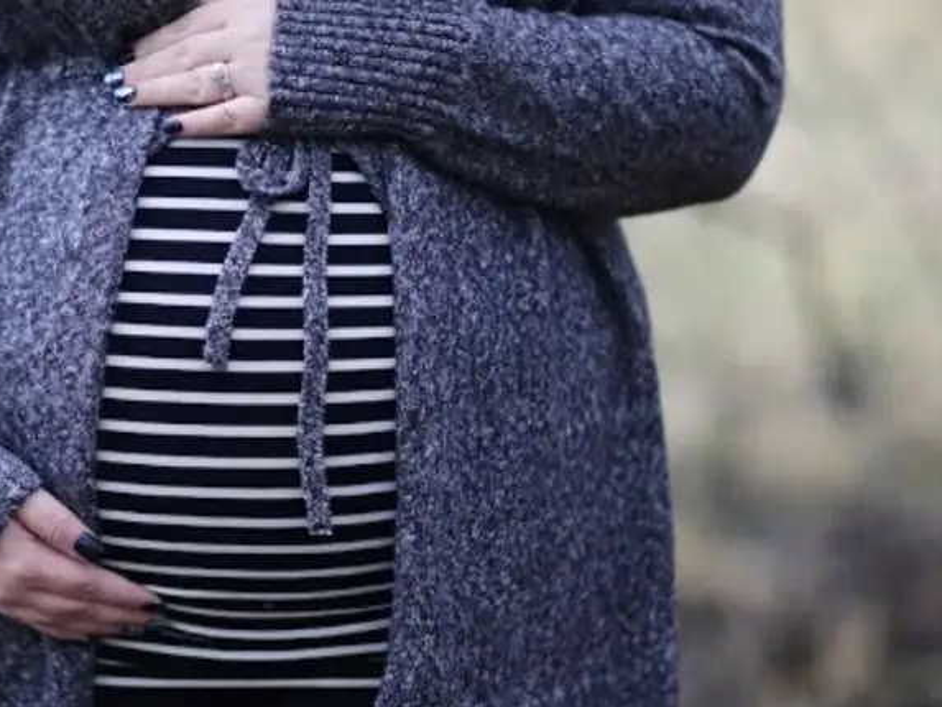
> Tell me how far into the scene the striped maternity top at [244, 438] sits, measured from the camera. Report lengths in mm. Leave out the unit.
2003
